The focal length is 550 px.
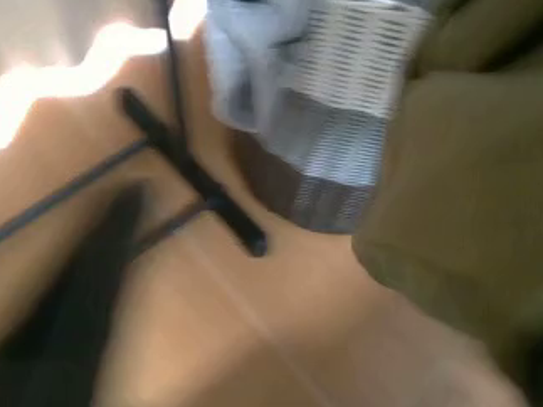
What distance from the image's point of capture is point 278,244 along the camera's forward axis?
34.39 inches

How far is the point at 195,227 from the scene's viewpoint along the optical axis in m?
0.88

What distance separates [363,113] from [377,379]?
0.41m

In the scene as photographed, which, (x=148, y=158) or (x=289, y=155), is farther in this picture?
(x=148, y=158)

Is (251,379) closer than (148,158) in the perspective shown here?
Yes

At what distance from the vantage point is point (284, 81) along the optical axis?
567 mm

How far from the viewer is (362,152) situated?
2.157ft

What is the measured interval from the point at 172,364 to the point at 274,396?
15.4cm

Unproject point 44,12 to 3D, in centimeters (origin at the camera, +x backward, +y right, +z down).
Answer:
(-84.6, -35.3, -29.6)

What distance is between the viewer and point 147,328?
80.2 centimetres

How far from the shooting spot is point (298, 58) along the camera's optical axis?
51.8 cm

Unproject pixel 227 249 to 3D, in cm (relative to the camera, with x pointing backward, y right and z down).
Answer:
(-86.5, -7.1, 7.2)

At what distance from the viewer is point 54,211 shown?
883 mm

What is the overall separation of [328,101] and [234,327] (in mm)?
383

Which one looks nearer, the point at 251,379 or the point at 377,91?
the point at 377,91

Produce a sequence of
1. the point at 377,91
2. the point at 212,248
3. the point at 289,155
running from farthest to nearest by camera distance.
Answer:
the point at 212,248
the point at 289,155
the point at 377,91

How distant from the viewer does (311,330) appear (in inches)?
32.26

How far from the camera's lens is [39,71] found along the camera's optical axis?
3.044 ft

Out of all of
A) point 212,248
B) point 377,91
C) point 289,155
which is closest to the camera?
point 377,91

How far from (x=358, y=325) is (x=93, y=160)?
516 mm

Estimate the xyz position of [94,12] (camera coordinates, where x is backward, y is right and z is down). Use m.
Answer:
(-0.918, -0.298, -0.320)

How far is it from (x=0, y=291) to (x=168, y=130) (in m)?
0.37

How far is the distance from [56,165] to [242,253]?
0.36 metres
